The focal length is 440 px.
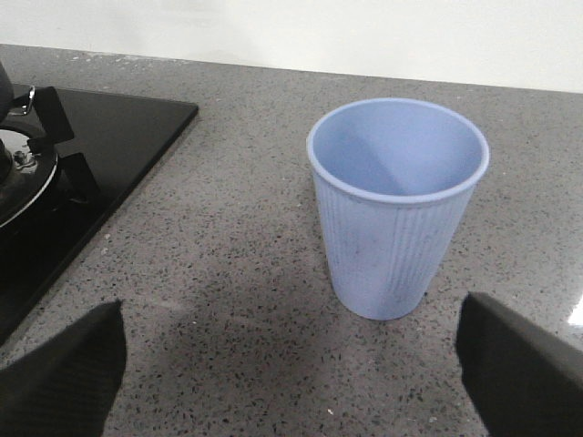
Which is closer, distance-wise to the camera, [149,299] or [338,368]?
[338,368]

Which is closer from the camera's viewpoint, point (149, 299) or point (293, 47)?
point (149, 299)

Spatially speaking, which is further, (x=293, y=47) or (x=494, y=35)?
(x=293, y=47)

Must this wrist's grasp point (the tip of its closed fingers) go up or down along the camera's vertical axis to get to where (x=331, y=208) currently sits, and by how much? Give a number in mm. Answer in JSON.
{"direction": "up", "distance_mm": 32}

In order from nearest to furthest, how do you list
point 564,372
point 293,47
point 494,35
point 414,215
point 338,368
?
point 564,372 → point 414,215 → point 338,368 → point 494,35 → point 293,47

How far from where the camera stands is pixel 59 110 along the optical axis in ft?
1.195

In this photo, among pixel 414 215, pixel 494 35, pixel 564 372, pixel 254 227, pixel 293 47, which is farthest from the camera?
pixel 293 47

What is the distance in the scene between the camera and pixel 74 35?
559 millimetres

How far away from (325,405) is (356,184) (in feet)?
0.388

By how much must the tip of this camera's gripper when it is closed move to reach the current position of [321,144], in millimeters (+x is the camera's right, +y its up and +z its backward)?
(12, 64, -102)

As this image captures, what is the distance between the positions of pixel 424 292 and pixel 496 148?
0.597 feet

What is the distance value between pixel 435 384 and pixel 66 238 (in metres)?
0.255

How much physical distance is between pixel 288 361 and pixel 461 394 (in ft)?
0.295

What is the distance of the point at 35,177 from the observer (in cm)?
35.0

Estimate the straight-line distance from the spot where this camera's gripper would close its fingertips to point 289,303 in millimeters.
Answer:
156

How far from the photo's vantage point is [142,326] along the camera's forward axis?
0.266m

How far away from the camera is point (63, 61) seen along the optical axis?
537mm

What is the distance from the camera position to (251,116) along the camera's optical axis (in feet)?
1.422

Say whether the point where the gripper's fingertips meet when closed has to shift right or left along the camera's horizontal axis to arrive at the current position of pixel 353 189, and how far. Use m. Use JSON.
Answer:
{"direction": "right", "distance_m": 0.023}

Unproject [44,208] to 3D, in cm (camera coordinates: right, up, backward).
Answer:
(-18.8, 0.1, -33.8)

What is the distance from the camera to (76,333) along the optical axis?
0.094 m

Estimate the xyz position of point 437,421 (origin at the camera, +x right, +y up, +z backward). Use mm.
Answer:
(69, -103, -218)

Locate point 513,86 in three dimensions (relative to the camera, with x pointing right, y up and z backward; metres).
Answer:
(0.215, 0.120, -0.443)

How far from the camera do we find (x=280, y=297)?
0.903ft

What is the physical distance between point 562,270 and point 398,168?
0.129m

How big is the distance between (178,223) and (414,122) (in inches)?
7.27

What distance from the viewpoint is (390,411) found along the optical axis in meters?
0.222
